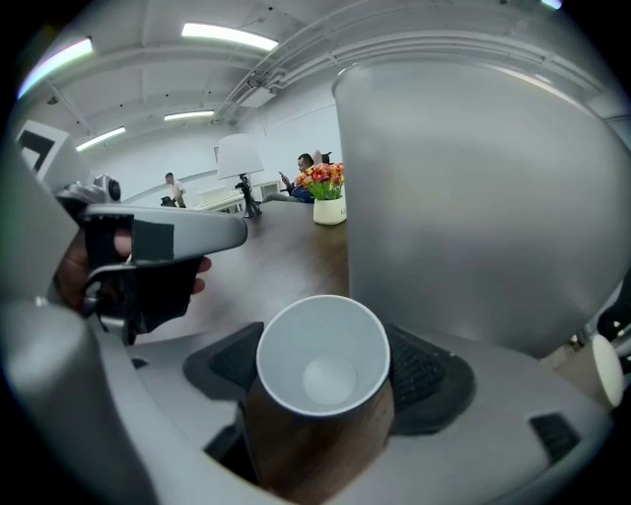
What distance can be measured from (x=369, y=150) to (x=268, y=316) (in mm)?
226

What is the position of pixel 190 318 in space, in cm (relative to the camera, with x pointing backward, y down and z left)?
(-18.8, 11.1, 22.2)

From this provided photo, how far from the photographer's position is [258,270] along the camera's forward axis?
295 millimetres

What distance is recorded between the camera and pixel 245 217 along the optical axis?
65.3 cm

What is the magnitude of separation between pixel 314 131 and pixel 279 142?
1.14 meters

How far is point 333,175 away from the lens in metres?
0.41

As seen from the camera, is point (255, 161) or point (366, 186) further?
point (255, 161)

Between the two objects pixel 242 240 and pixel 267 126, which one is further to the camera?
pixel 267 126

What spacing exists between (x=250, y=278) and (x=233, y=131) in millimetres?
6145

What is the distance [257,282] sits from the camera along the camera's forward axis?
0.26 meters

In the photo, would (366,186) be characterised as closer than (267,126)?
Yes

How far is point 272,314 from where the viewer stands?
20.1 cm

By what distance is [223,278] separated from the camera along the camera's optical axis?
27.7 centimetres

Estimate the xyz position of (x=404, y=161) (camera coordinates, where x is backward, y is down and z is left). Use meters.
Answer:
(-0.077, -0.057, -0.051)

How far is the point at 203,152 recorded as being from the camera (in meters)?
3.34

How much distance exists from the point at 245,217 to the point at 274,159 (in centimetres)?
374.2

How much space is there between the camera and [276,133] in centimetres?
303.9
